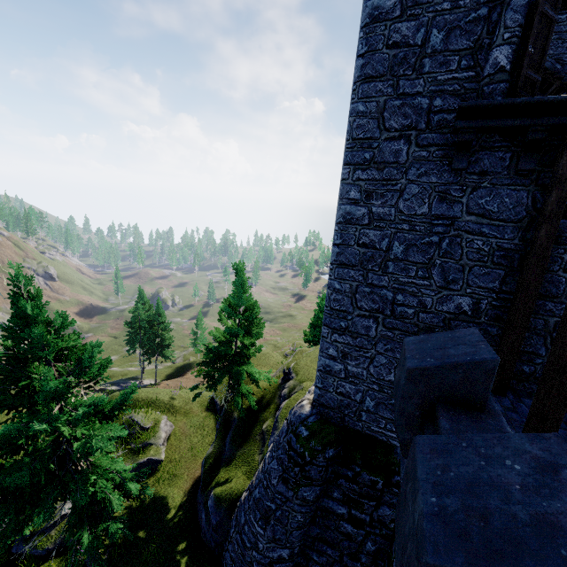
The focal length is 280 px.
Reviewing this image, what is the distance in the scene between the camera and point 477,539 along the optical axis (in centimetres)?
210

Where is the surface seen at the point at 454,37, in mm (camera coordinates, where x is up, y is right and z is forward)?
(5633, 3928, 6496)

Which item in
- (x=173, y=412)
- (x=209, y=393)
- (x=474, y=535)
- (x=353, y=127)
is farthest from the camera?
(x=209, y=393)

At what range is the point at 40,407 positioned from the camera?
1088 cm

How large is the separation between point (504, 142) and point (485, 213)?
1.60 m

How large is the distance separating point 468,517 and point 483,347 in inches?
123

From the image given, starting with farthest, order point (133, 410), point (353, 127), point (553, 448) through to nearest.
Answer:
point (133, 410) → point (353, 127) → point (553, 448)

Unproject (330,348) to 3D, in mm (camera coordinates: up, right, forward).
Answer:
(-2139, 1557, 9312)

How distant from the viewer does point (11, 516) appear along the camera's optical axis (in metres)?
8.13

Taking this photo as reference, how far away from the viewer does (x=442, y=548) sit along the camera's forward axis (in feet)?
6.92

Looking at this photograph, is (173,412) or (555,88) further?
(173,412)

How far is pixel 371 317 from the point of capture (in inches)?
336

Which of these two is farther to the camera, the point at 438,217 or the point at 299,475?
the point at 299,475

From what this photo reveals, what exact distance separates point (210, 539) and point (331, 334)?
1108cm

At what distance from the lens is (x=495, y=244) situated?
6.89 m

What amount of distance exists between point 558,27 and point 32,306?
21517mm

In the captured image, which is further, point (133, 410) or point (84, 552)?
point (133, 410)

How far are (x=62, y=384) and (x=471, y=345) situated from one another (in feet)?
35.5

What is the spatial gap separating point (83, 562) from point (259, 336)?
39.8 feet

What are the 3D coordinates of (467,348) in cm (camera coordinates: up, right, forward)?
(-110, 311, 480)

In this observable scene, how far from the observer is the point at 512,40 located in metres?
5.96

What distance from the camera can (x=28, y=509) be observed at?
30.5 ft

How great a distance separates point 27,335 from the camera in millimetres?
8258
